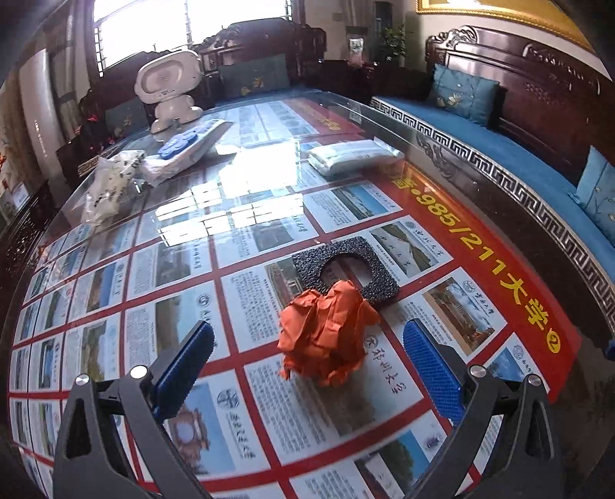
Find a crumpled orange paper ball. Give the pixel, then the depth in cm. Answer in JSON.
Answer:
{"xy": [325, 333], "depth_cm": 11.6}

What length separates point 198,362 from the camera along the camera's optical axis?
0.290ft

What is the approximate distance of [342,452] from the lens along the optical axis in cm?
10.2

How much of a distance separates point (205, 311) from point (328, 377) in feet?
0.360

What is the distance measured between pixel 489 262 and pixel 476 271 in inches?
1.06

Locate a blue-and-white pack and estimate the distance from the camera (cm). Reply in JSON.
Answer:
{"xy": [192, 144], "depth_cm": 34.6}

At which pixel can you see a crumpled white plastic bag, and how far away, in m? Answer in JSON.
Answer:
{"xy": [110, 184], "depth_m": 0.265}

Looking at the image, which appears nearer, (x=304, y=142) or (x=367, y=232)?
(x=367, y=232)

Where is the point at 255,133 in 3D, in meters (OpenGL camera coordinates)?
(-0.116, 0.273, -0.464)

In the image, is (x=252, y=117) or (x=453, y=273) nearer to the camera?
(x=453, y=273)

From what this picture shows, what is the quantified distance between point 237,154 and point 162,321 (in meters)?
0.317

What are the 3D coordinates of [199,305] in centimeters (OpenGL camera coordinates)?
(-8.9, -4.0, -17.7)

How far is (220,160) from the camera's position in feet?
1.212

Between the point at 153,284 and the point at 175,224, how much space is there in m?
0.091

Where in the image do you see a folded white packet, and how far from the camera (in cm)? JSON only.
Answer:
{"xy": [353, 155], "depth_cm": 30.3}

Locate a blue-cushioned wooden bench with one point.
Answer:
(500, 154)

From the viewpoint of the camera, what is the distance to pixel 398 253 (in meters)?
0.206

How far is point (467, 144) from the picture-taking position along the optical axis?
0.674 meters

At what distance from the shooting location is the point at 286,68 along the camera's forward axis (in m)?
1.415

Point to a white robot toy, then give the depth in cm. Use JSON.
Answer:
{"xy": [168, 90], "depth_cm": 56.4}

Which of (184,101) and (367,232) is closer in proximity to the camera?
(367,232)

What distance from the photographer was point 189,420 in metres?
0.113

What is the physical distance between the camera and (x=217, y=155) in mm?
392
